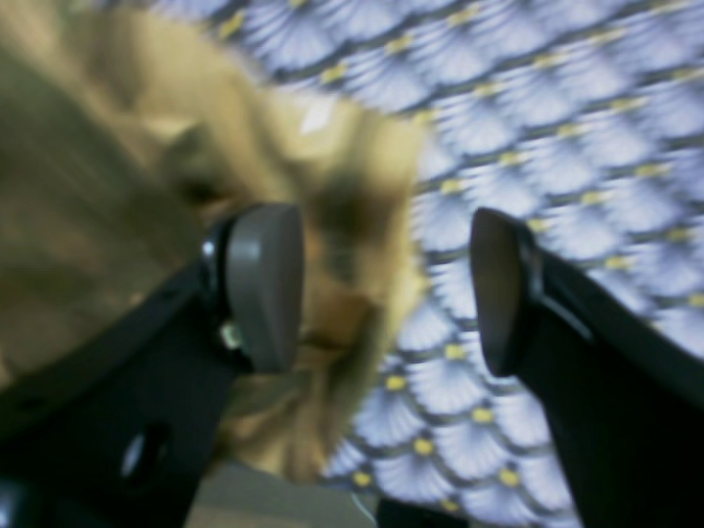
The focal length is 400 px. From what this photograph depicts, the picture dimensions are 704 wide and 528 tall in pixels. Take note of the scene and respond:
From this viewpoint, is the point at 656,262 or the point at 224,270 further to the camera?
the point at 656,262

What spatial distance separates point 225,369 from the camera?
3.59 inches

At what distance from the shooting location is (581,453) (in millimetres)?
71

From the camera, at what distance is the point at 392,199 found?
0.14 meters

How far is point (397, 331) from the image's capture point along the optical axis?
155mm

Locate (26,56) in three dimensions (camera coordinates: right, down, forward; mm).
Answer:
(-86, -55, 113)

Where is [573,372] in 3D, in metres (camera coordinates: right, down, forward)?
(0.041, 0.020, 0.071)

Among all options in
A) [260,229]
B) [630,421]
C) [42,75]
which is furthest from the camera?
[42,75]

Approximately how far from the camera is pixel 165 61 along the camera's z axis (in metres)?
0.12

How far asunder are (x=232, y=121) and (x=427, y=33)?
0.08 meters

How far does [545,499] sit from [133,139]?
0.653ft

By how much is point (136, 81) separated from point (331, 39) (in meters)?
0.07

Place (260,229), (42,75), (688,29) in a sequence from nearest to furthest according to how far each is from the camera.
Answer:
(260,229) → (42,75) → (688,29)

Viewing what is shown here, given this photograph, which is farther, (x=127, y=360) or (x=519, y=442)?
(x=519, y=442)

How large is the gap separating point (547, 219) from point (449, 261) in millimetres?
44

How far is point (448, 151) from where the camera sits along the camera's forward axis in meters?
0.15

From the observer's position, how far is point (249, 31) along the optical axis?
5.87 inches

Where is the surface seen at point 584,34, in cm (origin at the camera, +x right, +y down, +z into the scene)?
(9.3, -9.2, 15.3)

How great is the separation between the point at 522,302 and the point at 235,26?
0.14 meters

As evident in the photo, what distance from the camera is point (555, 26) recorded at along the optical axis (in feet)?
0.50

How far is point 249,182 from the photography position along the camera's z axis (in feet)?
0.43

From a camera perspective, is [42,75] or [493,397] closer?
[42,75]

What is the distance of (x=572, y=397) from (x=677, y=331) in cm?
12.9
